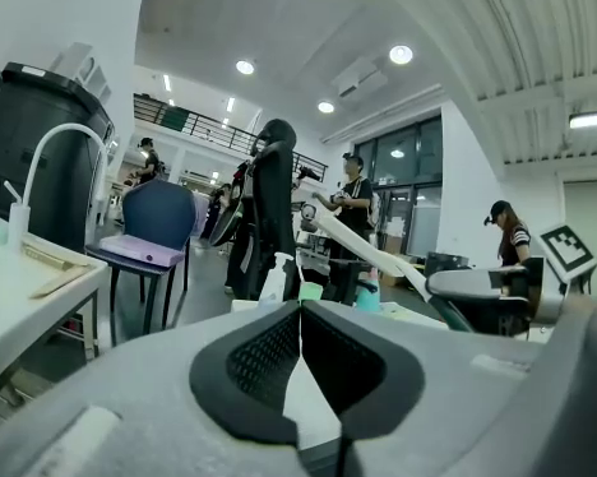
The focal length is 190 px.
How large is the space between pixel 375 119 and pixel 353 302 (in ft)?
19.667

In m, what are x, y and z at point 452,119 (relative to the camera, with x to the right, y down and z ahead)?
(3.561, -2.605, 3.148)

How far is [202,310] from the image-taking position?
4.269 feet

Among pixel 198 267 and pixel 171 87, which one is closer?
pixel 198 267

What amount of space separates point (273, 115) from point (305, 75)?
195.7 centimetres

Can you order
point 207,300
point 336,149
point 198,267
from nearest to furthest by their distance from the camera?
point 207,300 < point 198,267 < point 336,149

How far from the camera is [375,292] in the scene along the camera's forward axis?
608 millimetres

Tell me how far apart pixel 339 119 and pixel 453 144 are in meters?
3.749

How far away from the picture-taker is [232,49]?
10.855 feet

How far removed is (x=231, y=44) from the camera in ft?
10.339

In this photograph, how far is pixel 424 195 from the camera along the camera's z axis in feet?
13.650

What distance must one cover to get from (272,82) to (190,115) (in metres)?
2.649

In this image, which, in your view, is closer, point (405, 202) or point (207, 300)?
point (207, 300)

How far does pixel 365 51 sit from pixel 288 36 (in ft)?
5.924

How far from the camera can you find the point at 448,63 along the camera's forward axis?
953 mm

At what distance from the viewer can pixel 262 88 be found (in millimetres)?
4679

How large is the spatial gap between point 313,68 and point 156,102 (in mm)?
4597

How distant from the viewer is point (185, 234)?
98.2 centimetres

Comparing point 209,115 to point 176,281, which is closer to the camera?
point 176,281

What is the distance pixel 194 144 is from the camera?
4.826m

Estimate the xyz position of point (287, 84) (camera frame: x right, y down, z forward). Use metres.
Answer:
(-0.336, -4.393, 4.464)

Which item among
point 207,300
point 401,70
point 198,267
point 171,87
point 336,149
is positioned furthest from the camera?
point 336,149

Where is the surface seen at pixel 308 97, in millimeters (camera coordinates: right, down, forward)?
(281, -4244, 4861)
